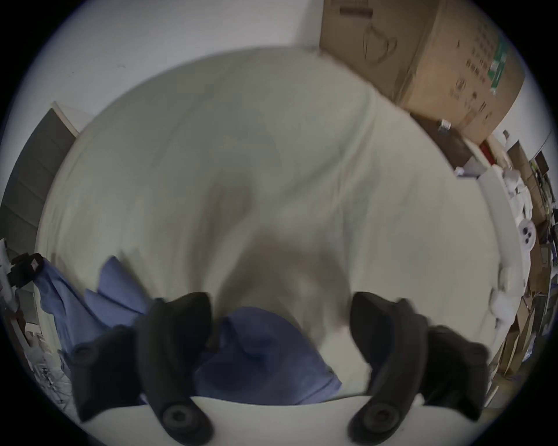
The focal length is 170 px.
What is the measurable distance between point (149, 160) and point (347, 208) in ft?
0.782

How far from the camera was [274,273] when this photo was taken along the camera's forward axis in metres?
0.114

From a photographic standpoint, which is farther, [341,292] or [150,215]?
[150,215]

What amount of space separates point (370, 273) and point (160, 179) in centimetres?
22.4

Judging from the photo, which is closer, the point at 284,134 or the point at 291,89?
the point at 284,134

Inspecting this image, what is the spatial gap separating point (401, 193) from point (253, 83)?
288 mm

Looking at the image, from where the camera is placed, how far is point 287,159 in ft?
0.493

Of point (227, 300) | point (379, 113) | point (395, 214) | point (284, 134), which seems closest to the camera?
point (227, 300)

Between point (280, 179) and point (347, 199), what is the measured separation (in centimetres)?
6.2

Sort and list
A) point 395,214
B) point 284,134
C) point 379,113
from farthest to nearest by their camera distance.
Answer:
point 379,113 → point 284,134 → point 395,214

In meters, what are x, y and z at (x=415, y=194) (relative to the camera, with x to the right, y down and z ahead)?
(0.149, -0.031, 0.138)

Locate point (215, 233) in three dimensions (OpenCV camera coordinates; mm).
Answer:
(-51, 8, 126)

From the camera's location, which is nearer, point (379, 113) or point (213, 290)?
point (213, 290)

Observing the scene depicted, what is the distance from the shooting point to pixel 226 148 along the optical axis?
0.159 metres

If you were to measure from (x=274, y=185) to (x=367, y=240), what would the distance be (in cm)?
9.1

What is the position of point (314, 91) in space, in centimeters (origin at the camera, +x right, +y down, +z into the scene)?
(5.8, -21.3, 20.8)

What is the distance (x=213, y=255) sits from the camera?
0.392ft

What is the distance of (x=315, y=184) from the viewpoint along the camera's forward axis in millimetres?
140

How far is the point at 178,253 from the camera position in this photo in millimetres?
120

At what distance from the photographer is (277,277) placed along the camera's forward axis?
0.113 m

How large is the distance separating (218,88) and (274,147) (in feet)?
0.697

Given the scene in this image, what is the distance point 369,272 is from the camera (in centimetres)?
11.2

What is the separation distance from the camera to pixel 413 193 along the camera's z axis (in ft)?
0.452
